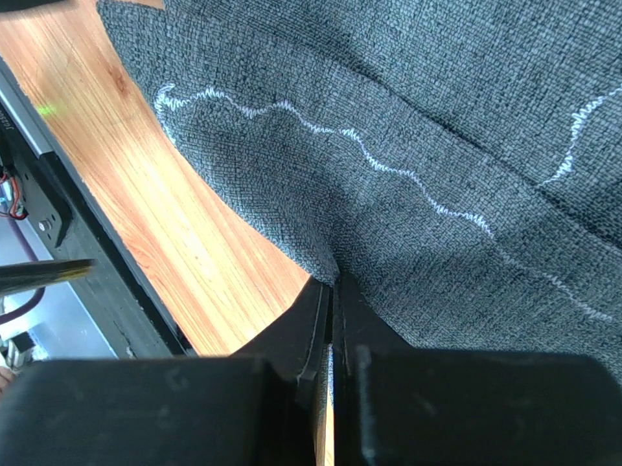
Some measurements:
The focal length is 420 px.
In this picture, how far from the camera is the point at [426, 274] in millimeters?
128 mm.
Which is nearer to us in this shot, the point at [48, 28] or the point at [435, 309]?
The point at [435, 309].
What's the range from the camera to the point at [35, 171] in millimeters?
339 mm.
Calculate the distance from the point at [35, 171] to the point at [426, 274]. Report lengths in millimeters.
336 mm.
